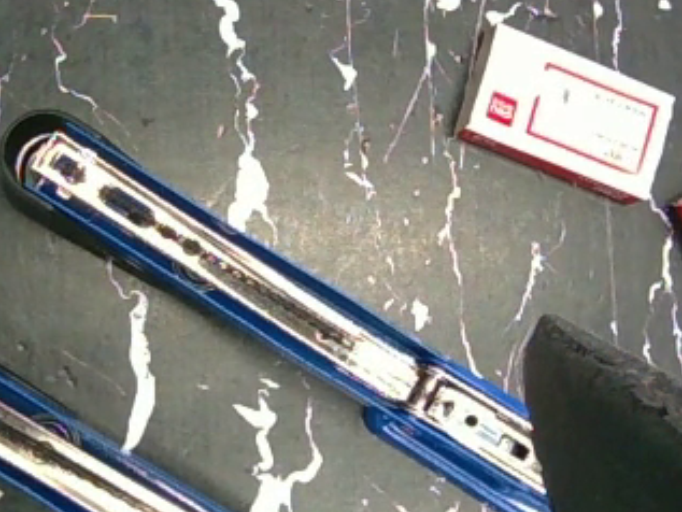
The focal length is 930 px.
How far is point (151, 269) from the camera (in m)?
0.27
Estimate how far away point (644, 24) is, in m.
0.33
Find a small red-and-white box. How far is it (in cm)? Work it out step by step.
Location: (560, 112)
Edges: (471, 77), (659, 151)
Size in the image = sqrt((659 - 471)^2 + (151 - 77)^2) = 202 px
Physical size: about 7.0 cm
Distance from the camera = focal length * physical size / size in the image = 930 * 7.0 / 202 = 32.2 cm
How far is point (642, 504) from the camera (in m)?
0.10
